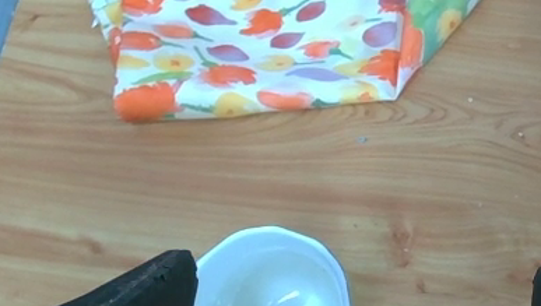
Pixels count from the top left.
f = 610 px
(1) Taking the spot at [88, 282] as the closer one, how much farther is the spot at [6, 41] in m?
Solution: About 0.084 meters.
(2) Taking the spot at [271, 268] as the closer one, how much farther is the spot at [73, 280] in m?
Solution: About 0.078 meters.
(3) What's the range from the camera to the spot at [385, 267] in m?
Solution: About 0.391 meters.
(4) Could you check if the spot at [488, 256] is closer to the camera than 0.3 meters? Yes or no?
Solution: No.
